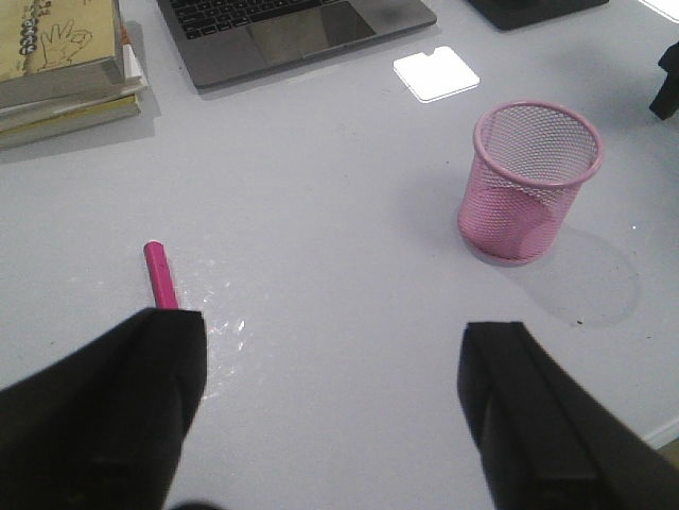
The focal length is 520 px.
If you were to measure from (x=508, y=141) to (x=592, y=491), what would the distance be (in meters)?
0.381

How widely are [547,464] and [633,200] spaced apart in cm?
46.2

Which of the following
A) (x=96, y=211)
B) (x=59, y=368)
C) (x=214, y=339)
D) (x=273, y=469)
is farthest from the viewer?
(x=96, y=211)

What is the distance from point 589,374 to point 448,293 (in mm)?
112

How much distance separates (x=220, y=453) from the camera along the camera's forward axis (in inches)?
13.53

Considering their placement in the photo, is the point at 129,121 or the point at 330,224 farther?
the point at 129,121

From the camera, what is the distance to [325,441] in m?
0.346

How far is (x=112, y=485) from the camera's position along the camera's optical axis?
7.1cm

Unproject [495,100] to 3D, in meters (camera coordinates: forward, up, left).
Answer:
(0.555, 0.139, -0.165)

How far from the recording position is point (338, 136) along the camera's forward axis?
52.7 cm

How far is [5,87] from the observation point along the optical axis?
19.51 inches

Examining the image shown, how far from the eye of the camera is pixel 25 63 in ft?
1.664

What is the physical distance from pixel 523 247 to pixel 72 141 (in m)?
0.446

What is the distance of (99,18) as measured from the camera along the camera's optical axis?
545mm

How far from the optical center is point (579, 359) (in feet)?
1.236

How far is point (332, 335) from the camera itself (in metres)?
0.393

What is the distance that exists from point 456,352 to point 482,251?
9.5 centimetres

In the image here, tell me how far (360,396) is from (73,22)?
47.5cm

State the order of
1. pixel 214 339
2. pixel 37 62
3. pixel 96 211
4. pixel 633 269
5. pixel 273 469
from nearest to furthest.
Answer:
pixel 273 469 < pixel 214 339 < pixel 633 269 < pixel 96 211 < pixel 37 62

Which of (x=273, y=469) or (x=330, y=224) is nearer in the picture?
(x=273, y=469)

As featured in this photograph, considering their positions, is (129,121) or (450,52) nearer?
(129,121)

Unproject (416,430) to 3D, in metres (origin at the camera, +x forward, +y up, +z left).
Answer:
(0.349, -0.133, -0.051)

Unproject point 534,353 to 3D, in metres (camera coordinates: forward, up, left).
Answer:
(0.098, -0.023, -0.036)
